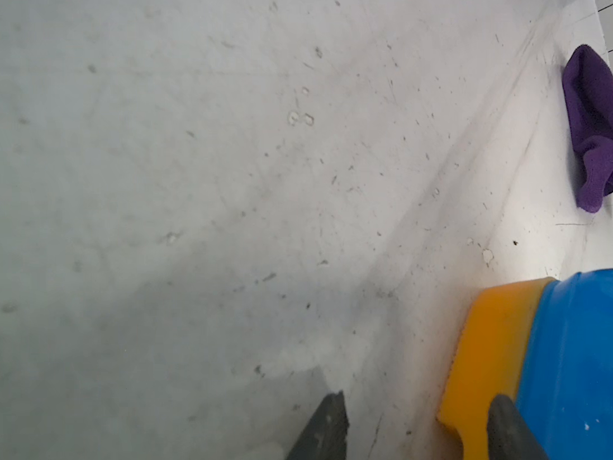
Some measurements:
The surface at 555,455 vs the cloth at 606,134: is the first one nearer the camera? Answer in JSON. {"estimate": true}
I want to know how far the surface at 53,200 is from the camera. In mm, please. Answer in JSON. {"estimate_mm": 75}
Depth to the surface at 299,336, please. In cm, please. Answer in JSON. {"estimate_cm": 9.6}
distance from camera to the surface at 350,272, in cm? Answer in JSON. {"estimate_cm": 10.8}
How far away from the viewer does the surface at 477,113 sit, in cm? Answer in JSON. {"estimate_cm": 16.9}
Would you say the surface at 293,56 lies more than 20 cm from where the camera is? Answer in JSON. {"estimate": false}
